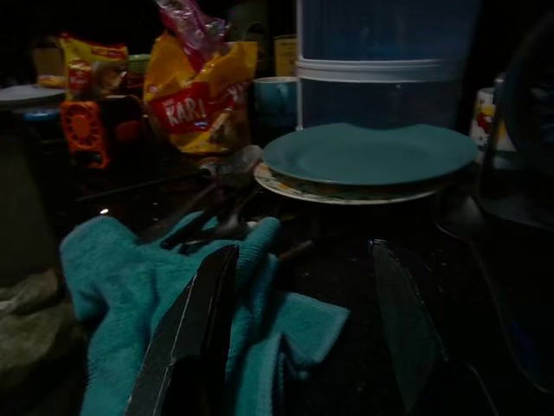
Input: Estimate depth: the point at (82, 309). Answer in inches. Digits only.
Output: 7.9
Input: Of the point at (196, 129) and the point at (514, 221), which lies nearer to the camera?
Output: point at (514, 221)
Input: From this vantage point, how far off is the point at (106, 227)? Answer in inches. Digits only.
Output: 9.8
